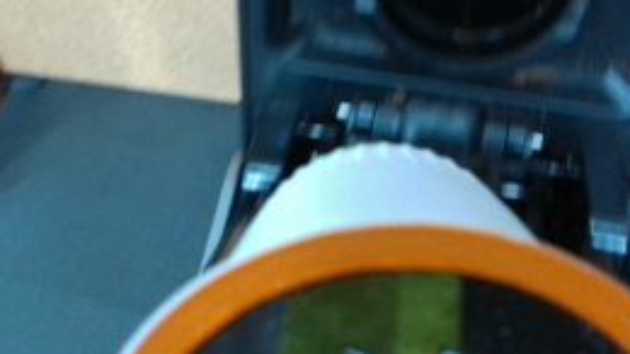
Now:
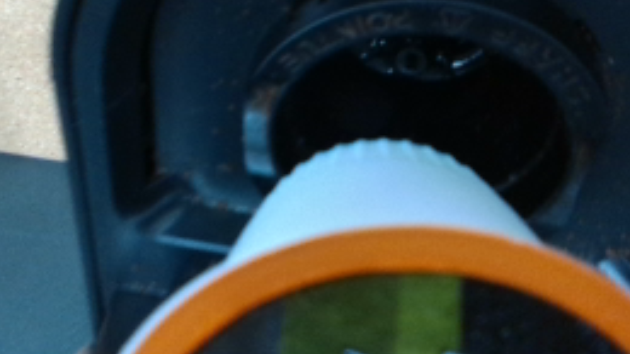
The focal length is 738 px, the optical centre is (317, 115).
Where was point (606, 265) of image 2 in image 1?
[610, 75]
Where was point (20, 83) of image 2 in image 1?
[128, 20]
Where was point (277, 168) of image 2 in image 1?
[378, 9]
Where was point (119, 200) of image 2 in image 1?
[269, 35]
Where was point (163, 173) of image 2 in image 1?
[295, 18]
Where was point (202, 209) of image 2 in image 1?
[321, 45]
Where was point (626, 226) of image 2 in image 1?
[621, 41]
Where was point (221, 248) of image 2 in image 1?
[336, 70]
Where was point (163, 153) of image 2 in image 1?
[296, 3]
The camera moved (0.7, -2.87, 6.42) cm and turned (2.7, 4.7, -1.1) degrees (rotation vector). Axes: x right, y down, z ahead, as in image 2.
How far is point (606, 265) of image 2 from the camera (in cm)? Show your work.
Same point in image 1: (610, 75)
Lens distortion: small
Corrected for the turn = (610, 75) rotated by (-2.7, -4.7, 1.1) degrees = (542, 115)
Disparity in y = 115 - 265 = -150 px
Pixels from centre = 115 - 115 = 0 px
Depth = (focal length × move down - pixels from centre × move ahead) / disparity = (738 × (-2.87) - 0 × 6.42) / (-150) = (-2118.06 - 0) / (-150) = -2118.06 / (-150) = 14.1 cm
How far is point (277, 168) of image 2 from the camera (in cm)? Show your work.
Same point in image 1: (378, 9)
Lens distortion: small
Corrected for the turn = (378, 9) rotated by (-2.7, -4.7, 1.1) degrees = (319, 45)
Disparity in y = 45 - 168 = -123 px
Pixels from centre = 45 - 115 = -70 px
Depth = (focal length × move down - pixels from centre × move ahead) / disparity = (738 × (-2.87) - (-70) × 6.42) / (-123) = (-2118.06 - (-449.4)) / (-123) = -1668.66 / (-123) = 13.6 cm
